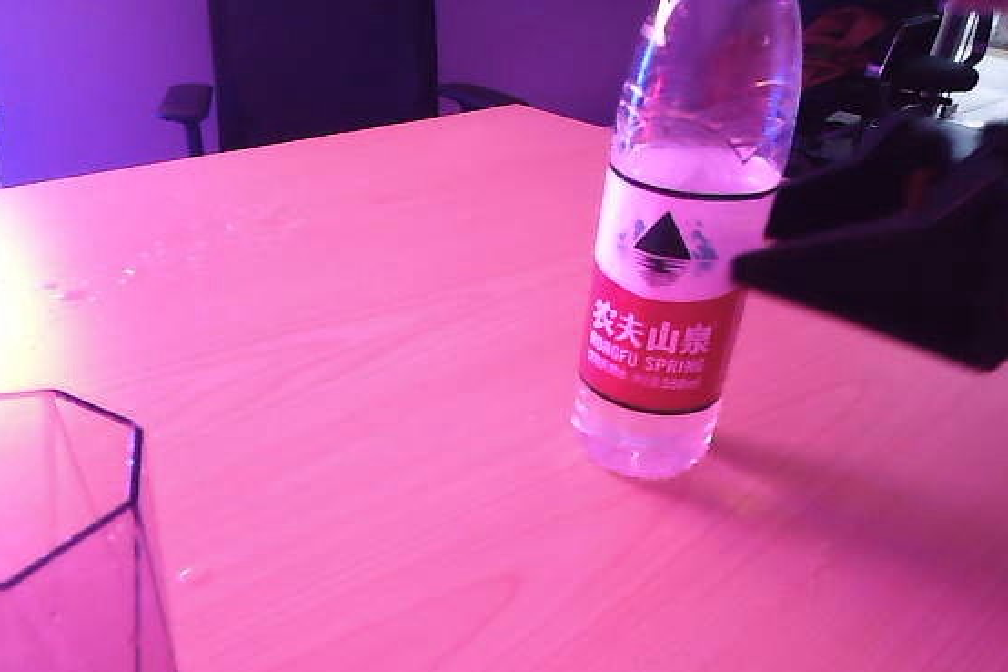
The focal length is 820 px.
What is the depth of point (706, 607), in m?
0.30
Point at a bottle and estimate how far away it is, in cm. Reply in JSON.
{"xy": [708, 101], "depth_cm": 26.9}
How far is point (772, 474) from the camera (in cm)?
37.4
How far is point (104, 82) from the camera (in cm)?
171.3
